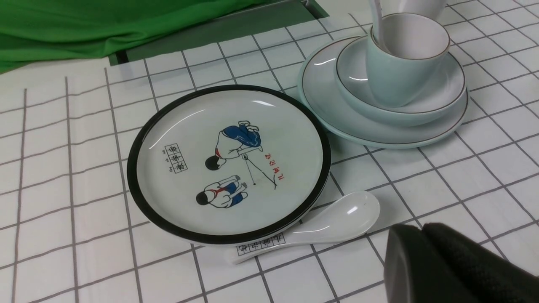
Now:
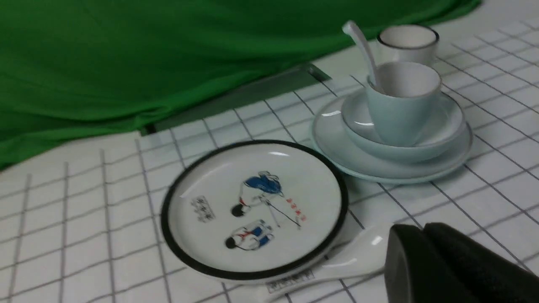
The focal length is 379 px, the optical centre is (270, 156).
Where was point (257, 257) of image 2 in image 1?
[229, 216]
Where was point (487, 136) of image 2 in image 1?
[482, 101]
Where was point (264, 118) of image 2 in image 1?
[250, 57]
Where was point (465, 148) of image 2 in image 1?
[459, 115]
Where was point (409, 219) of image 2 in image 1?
[388, 185]
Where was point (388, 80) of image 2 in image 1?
[392, 32]
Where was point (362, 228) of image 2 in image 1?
[339, 191]
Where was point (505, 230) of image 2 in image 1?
[483, 204]
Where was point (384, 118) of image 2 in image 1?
[380, 75]
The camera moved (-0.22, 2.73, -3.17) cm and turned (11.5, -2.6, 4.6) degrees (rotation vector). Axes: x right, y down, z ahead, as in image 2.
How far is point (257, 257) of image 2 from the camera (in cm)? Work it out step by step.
Match in image 1: (229, 216)
Lens distortion: small
Without the rotation = (229, 216) rotated by (-11.5, 2.6, -4.6) degrees = (253, 300)
Shift in y = 300 - 257 = 43 px
Pixels from centre = 300 - 156 = 144 px
Depth = (focal length * move down - pixels from centre * move ahead) / shift = (379 * 2.73 - 144 * (-3.17)) / 43 = (1034.67 - (-456.48)) / 43 = 1491.15 / 43 = 34.7 cm
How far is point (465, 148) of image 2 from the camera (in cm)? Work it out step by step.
Match in image 1: (459, 115)
Lens distortion: small
Without the rotation = (459, 115) rotated by (-11.5, 2.6, -4.6) degrees = (479, 175)
Shift in y = 175 - 148 = 27 px
Pixels from centre = 175 - 156 = 19 px
Depth = (focal length * move down - pixels from centre * move ahead) / shift = (379 * 2.73 - 19 * (-3.17)) / 27 = (1034.67 - (-60.23)) / 27 = 1094.9 / 27 = 40.6 cm
